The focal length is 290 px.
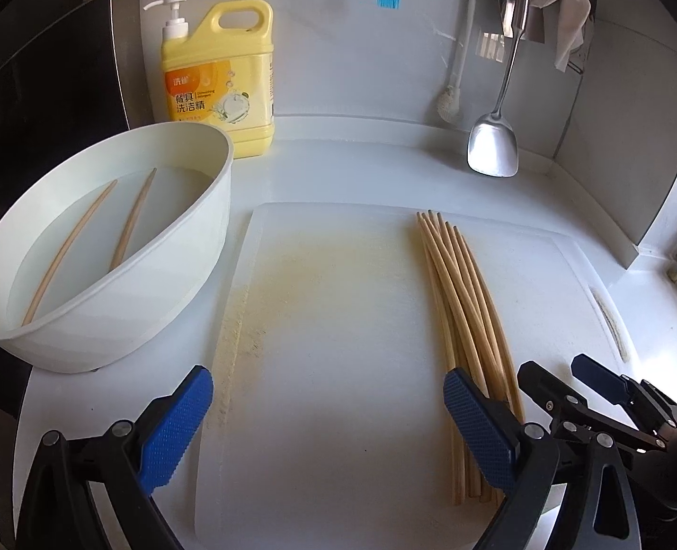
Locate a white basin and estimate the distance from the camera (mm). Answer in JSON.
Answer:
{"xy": [139, 298], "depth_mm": 130}

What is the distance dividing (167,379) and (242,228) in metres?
0.147

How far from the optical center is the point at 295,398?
5.70 inches

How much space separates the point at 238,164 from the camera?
1.106 feet

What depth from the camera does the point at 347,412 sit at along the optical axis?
0.464ft

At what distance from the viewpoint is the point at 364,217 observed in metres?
0.256

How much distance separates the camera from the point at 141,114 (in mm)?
304

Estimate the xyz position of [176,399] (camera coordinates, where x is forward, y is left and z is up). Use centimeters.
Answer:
(7.7, 5.2, -4.0)

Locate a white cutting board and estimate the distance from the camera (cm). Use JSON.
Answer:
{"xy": [338, 350], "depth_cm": 16.6}

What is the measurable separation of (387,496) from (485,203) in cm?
33.2

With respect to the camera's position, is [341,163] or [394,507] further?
[341,163]

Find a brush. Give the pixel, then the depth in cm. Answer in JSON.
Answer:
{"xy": [452, 99], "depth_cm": 36.1}

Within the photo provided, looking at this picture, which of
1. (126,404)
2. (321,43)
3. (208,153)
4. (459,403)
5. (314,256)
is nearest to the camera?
(459,403)

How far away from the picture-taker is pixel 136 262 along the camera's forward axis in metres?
0.116

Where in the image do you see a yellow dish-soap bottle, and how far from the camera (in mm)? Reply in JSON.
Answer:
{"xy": [220, 75], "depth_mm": 256}

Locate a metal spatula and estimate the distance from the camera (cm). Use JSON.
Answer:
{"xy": [494, 146], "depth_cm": 35.1}

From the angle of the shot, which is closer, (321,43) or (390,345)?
(390,345)

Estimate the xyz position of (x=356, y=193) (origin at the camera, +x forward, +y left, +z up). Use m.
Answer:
(0.302, -0.019, 0.087)

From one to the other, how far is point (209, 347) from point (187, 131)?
231mm

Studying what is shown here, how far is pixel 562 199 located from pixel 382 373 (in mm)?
488

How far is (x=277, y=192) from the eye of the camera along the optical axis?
0.961 feet

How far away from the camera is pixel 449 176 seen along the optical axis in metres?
0.362
